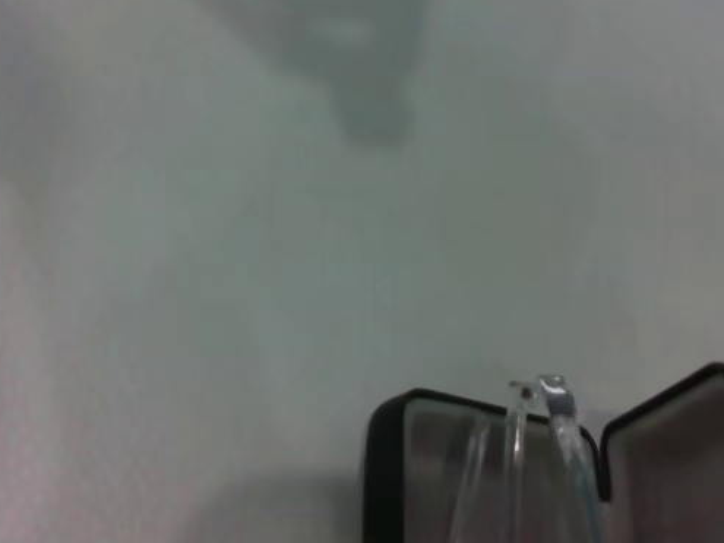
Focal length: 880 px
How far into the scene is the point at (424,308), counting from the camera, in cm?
Its depth is about 26.1 cm.

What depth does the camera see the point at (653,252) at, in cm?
31.3 cm from the camera.

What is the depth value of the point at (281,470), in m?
Estimated at 0.224 m.

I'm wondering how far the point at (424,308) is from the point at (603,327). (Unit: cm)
Close to 6.6 cm.

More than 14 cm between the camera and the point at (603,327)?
Yes.

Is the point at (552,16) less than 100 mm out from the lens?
No.

